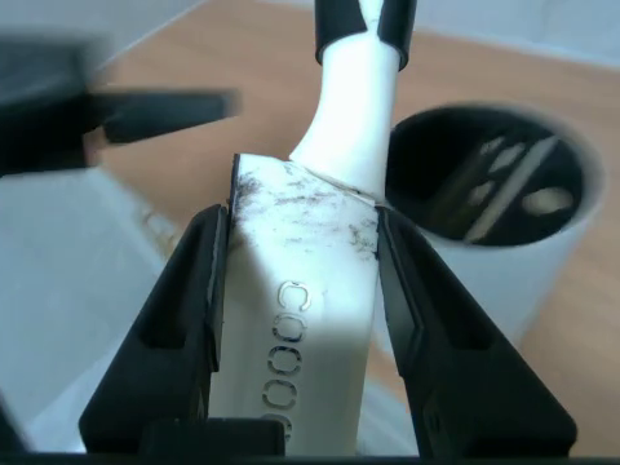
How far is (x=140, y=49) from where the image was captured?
3.169 feet

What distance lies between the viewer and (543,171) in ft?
1.012

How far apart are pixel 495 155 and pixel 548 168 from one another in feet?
0.115

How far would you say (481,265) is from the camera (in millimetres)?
279

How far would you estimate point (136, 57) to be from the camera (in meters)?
0.964

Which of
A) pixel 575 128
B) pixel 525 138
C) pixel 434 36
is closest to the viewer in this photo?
pixel 525 138

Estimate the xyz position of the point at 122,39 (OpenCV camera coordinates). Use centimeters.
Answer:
(-43.2, -44.4, 92.6)

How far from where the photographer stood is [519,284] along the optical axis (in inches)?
12.51

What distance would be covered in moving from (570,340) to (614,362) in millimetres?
34

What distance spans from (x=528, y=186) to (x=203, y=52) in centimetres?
82.0

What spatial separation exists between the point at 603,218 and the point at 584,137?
133mm

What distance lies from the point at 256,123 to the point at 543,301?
488 mm

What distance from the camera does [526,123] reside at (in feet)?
1.072

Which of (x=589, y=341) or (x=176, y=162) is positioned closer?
(x=589, y=341)

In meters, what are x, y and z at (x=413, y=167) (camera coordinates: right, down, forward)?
(0.078, -0.050, 0.330)

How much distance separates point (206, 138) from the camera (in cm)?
70.0

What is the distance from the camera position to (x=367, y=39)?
0.176 m

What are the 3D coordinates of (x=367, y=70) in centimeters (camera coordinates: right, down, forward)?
(2.3, -6.7, 17.7)

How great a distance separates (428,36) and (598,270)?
0.536 meters

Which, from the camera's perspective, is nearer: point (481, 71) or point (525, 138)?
point (525, 138)

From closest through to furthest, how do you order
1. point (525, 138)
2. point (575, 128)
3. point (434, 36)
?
point (525, 138), point (575, 128), point (434, 36)

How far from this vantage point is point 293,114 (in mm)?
703

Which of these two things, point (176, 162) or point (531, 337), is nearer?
point (531, 337)
